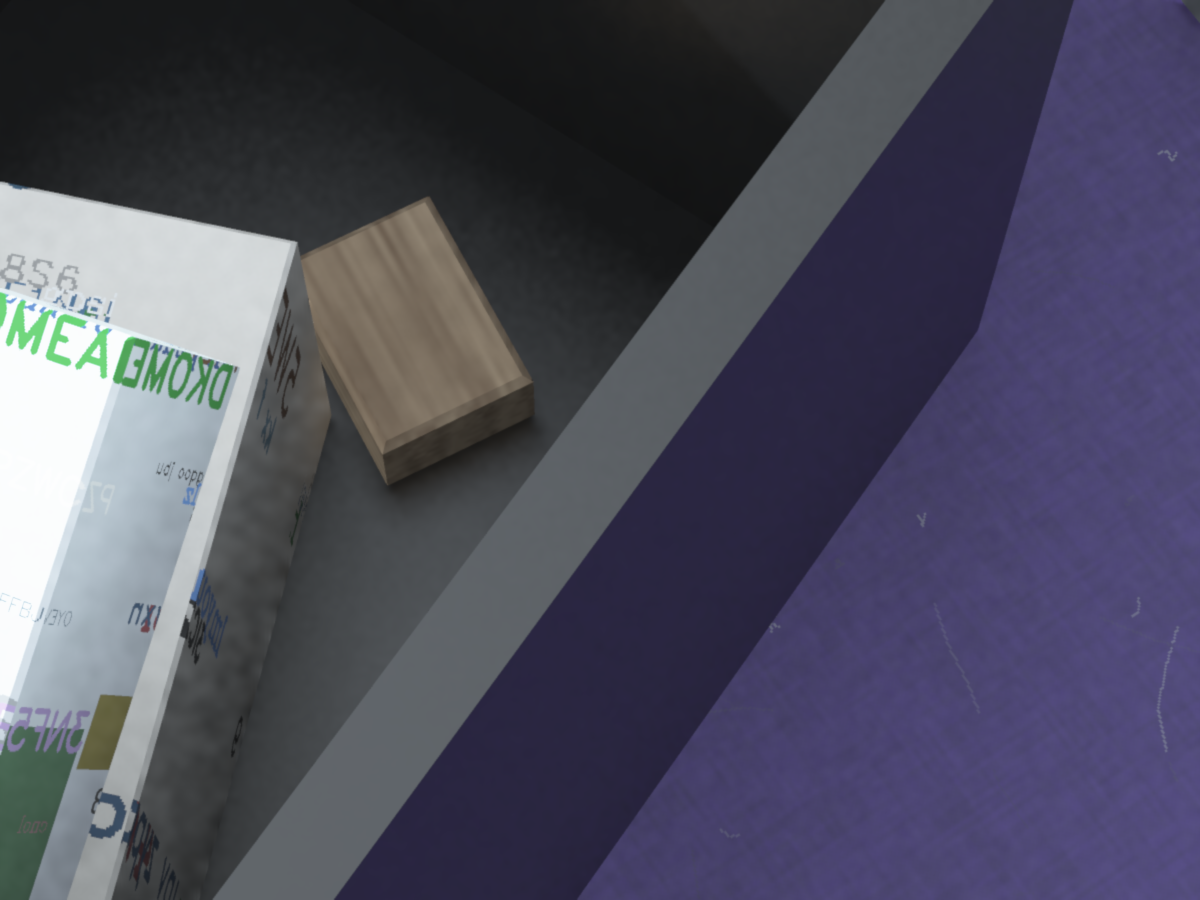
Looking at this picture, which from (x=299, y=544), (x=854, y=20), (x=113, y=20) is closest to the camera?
(x=854, y=20)

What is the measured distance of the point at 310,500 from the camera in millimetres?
562

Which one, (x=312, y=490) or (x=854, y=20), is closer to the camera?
(x=854, y=20)

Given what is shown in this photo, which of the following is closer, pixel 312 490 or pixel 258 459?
pixel 258 459

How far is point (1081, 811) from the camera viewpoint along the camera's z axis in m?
0.545

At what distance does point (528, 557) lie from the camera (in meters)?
0.381

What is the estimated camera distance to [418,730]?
1.223ft

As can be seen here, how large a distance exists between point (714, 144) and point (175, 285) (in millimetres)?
108

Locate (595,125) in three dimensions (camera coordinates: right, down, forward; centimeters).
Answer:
(-0.1, -6.0, 57.7)

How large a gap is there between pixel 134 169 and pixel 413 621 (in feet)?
0.342

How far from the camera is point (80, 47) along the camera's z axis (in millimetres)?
596

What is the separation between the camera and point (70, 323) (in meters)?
0.379

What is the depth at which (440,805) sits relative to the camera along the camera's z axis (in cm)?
38.9

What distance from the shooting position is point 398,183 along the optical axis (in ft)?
1.920

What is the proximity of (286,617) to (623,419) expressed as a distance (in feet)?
0.588

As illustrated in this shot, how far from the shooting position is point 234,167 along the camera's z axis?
58.6 centimetres

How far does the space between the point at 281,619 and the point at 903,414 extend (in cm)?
11.6

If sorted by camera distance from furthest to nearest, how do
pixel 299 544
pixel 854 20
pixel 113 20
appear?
pixel 113 20, pixel 299 544, pixel 854 20

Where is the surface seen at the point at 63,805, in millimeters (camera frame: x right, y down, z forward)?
(-68, 45, 395)

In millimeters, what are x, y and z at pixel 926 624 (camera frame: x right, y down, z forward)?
(58, 31, 557)

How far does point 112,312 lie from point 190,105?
0.349 feet

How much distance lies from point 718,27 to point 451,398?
0.083 m

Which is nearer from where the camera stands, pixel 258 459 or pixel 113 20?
pixel 258 459
